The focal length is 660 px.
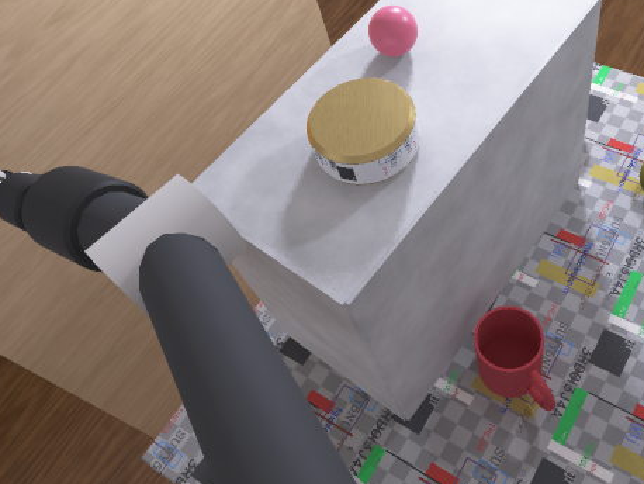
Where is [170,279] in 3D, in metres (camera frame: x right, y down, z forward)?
(-0.083, 0.020, 0.384)

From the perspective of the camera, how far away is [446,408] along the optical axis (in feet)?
2.281

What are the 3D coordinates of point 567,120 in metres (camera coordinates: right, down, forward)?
(0.248, -0.124, 0.635)

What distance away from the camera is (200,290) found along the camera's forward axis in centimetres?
37.0

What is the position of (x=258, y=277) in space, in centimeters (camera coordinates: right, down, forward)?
(-5.5, 3.1, 60.7)

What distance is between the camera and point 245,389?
0.308m

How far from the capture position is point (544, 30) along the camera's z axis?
539 millimetres

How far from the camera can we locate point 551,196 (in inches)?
28.42

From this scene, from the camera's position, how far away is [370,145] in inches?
18.79

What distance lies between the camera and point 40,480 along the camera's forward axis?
1.609m

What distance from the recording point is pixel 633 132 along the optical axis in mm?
802

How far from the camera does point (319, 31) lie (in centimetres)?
123.4

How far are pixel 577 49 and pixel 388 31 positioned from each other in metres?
0.177
